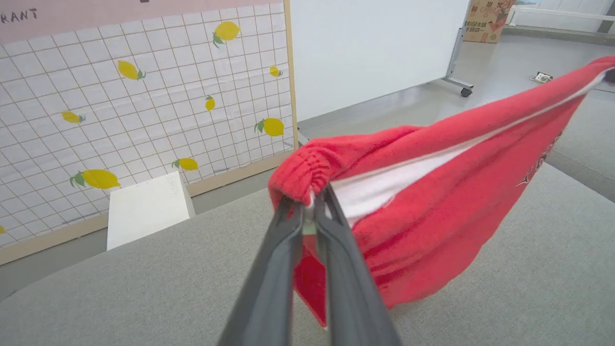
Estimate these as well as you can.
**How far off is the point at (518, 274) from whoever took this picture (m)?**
Looks like 0.364 meters.

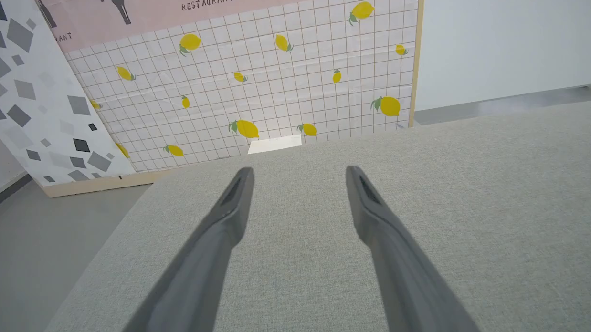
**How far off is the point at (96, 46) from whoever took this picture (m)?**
Looks like 0.771 meters.

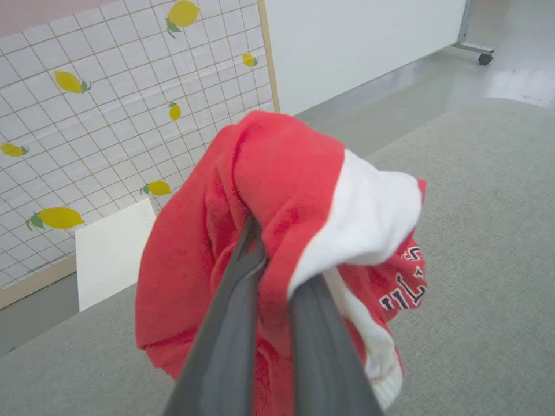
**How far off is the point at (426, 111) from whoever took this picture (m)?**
Looks like 1.183 meters.

